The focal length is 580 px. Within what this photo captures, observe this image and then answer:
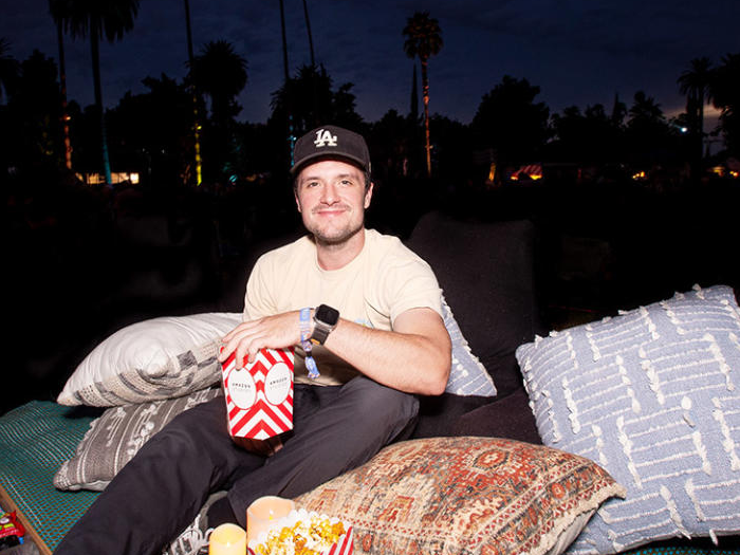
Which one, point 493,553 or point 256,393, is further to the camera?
point 256,393

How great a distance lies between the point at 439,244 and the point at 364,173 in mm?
689

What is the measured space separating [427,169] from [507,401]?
39997 mm

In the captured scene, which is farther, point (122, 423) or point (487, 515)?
point (122, 423)

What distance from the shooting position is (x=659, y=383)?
182cm

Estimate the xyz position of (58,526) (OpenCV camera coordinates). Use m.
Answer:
(-1.16, 0.93, 2.12)

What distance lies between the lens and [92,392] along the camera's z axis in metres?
2.49

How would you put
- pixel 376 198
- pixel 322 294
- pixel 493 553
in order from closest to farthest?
pixel 493 553
pixel 322 294
pixel 376 198

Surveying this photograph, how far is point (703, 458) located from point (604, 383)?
367 millimetres

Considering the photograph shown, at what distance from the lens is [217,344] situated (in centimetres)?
256

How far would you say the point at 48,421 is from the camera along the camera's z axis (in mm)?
3198

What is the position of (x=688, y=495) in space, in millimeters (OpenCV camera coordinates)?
(876, 599, 1639)

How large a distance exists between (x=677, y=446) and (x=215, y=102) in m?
46.1

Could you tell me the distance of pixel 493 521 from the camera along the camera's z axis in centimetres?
146

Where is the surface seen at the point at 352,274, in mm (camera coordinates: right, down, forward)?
(-70, -13, 2257)

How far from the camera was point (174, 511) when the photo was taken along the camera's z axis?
5.66 feet

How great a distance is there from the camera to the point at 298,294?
7.64 feet

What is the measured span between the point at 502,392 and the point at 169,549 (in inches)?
57.2

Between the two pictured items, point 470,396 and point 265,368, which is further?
point 470,396

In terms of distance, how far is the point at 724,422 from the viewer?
1.67m

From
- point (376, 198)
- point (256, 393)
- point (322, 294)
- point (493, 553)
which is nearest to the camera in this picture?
point (493, 553)

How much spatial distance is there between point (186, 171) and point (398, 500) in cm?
3464

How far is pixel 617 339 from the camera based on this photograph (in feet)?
6.65
